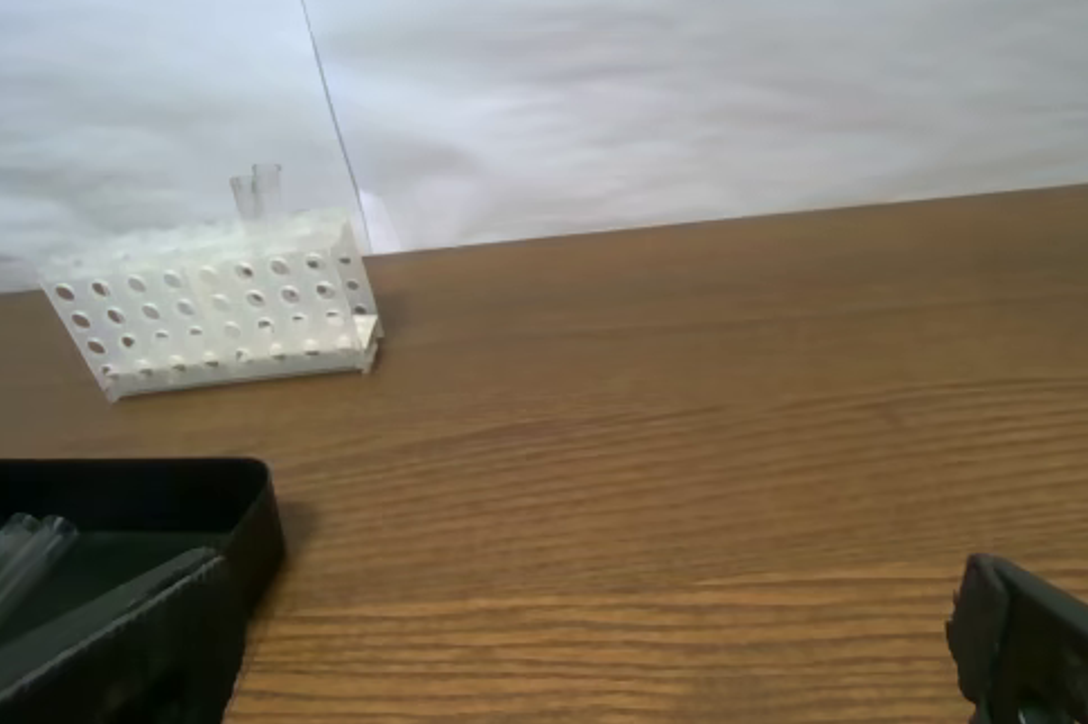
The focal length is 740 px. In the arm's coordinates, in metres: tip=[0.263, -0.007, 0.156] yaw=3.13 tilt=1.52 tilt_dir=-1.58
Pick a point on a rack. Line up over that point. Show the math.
Rack: at (216, 300)
Where the gripper would land: below the picture
Gap right in the picture ≈ -0.251 m
Gap up in the picture ≈ 0.337 m
Picture right, in the arm's axes = (cos(yaw), sin(yaw)) = (cos(3.13), sin(3.13)) = (-1.000, 0.012)
Picture up, in the arm's axes = (-sin(yaw), cos(yaw)) = (-0.012, -1.000)
Move = gap right × picture right + gap up × picture up = -0.251 × (-1.000, 0.012) + 0.337 × (-0.012, -1.000) = (0.247, -0.340) m
New position = tip + move = (0.263, -0.007) + (0.247, -0.340) = (0.510, -0.347) m
Distance to move = √(0.247² + (-0.340)²) = 0.420 m
Lined up to begin with (within 0.02 m)? 0.420 ≥ 0.02, so no
